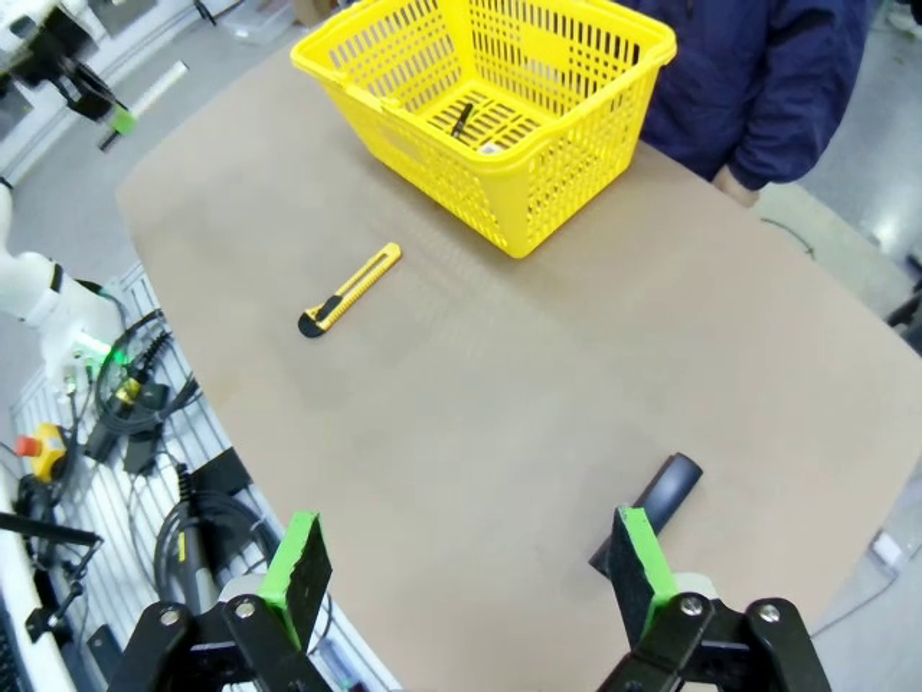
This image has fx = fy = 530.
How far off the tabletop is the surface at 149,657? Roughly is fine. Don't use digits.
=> thirty-nine centimetres
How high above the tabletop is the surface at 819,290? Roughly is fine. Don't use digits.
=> zero centimetres
